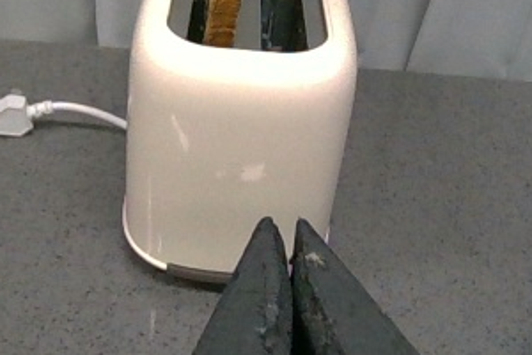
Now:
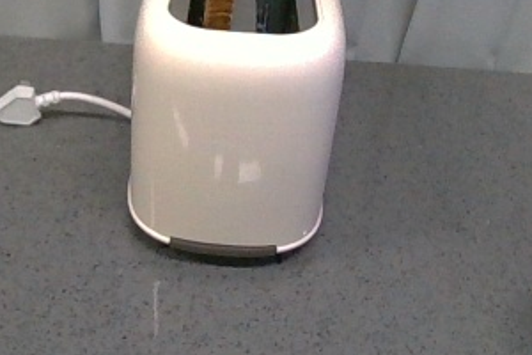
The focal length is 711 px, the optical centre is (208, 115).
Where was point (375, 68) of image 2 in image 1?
[382, 76]
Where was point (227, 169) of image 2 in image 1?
[229, 194]
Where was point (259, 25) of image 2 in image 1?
[264, 36]
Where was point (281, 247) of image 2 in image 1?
hidden
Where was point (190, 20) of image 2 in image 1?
[191, 33]
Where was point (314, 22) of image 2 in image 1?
[323, 38]
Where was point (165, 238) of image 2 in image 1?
[162, 264]
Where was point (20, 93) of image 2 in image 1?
[11, 102]
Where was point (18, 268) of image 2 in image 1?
[6, 295]
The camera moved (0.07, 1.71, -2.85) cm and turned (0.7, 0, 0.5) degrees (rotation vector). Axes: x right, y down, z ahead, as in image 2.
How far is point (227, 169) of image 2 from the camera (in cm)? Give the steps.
In image 1: (229, 194)
Lens distortion: small
Corrected for the turn = (229, 194) rotated by (-0.7, 0, -0.5) degrees = (230, 203)
Disparity in y = 203 − 169 = 34 px
Pixels from centre = 203 − 115 = 88 px
Depth = (focal length × move down − pixels from centre × move ahead) / disparity = (711 × 1.71 − 88 × (-2.85)) / 34 = (1215.81 − (-250.8)) / 34 = 1466.61 / 34 = 43.1 cm
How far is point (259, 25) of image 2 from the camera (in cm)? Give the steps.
In image 1: (264, 36)
Lens distortion: small
Corrected for the turn = (264, 36) rotated by (-0.7, 0, -0.5) degrees = (263, 44)
Disparity in y = 44 − 25 = 19 px
Pixels from centre = 44 − 115 = -71 px
Depth = (focal length × move down − pixels from centre × move ahead) / disparity = (711 × 1.71 − (-71) × (-2.85)) / 19 = (1215.81 − 202.35) / 19 = 1013.46 / 19 = 53.3 cm
